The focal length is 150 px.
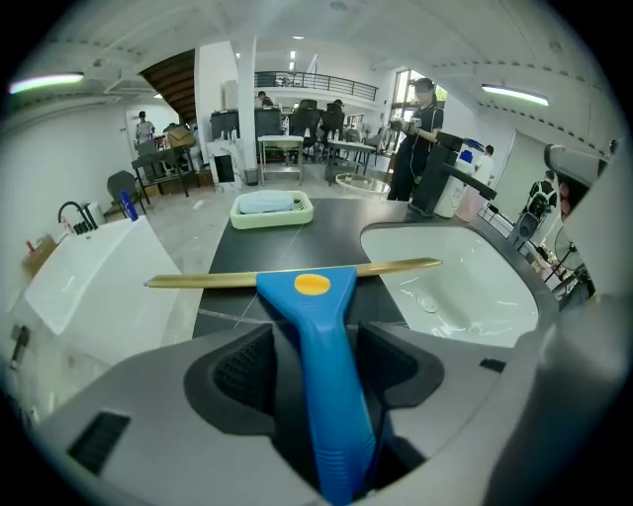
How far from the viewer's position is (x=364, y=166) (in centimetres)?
269.5

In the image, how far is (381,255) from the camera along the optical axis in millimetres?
209

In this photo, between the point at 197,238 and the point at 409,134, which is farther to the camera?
the point at 197,238

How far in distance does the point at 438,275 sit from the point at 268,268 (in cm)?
24.4

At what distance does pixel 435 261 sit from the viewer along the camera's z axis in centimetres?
17.5

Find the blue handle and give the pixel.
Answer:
[321,366]

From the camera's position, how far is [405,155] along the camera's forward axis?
1250 millimetres

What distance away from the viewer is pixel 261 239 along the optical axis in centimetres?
20.0

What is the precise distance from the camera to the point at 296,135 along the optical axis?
248.8cm

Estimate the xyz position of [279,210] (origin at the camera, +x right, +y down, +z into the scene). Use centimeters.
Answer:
(-6.0, -6.7, 23.9)

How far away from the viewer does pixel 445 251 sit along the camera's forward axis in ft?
0.776

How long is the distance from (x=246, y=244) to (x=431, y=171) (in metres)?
0.390

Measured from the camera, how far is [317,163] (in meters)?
3.019

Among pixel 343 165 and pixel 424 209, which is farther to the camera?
pixel 343 165

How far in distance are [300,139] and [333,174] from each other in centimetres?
104.4

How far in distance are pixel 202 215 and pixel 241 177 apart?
3.365 feet

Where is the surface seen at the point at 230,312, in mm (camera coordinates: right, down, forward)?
(-79, 58, 123)

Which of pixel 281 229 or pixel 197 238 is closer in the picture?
pixel 281 229
